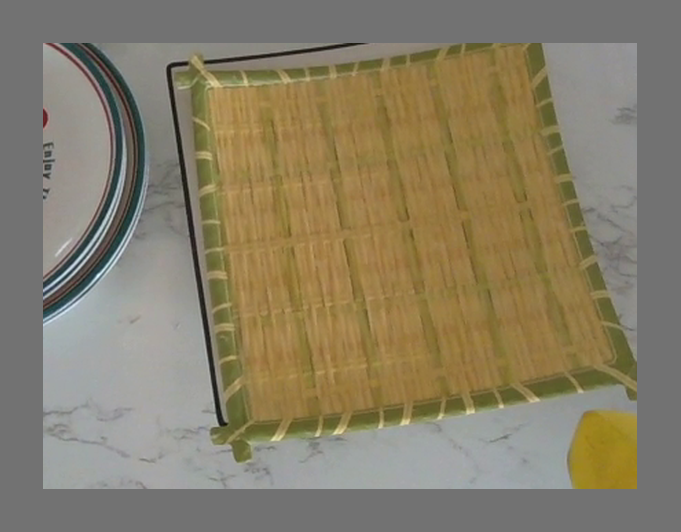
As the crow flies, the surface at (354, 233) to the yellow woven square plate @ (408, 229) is 3.1 cm.
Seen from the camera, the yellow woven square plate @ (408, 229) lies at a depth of 31.1 cm.
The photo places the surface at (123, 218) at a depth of 28.5 cm.
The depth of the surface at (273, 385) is 27.6 cm.
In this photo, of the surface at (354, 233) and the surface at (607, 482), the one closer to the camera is the surface at (607, 482).
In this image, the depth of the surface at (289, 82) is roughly 32.0 cm.
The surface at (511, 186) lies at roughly 31.8 cm from the camera.
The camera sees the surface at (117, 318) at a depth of 30.3 cm.
